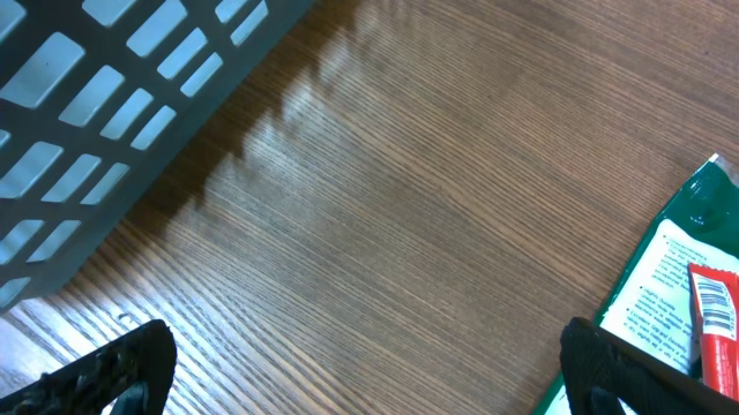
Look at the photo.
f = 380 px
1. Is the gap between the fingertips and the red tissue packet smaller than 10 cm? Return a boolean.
False
